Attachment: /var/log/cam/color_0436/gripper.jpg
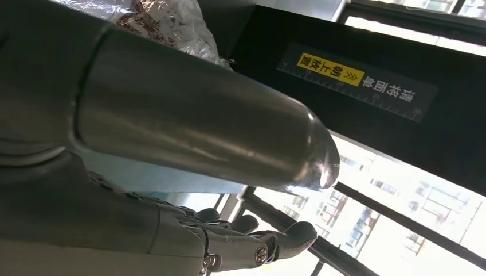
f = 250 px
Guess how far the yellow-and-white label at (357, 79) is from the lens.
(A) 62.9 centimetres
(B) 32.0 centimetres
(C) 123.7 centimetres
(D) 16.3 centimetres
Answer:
(B)
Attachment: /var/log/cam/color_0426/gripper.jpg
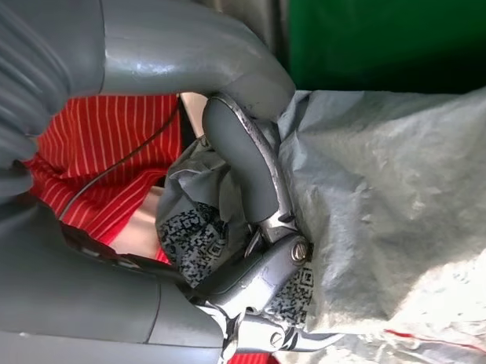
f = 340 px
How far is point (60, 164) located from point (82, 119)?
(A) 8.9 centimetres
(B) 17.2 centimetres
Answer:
(A)
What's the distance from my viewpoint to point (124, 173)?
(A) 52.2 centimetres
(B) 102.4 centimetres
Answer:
(A)
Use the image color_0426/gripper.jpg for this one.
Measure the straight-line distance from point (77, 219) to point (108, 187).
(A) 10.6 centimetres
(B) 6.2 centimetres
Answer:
(B)
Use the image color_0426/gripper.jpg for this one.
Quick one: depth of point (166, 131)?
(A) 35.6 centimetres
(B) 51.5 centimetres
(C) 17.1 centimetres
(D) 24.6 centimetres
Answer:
(B)
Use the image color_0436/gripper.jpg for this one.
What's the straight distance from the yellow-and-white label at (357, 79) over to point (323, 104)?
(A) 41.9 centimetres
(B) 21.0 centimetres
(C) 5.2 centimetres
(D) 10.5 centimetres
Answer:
(C)
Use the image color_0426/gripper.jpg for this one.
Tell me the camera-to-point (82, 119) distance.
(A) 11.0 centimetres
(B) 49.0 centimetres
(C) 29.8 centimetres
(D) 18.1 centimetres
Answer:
(B)
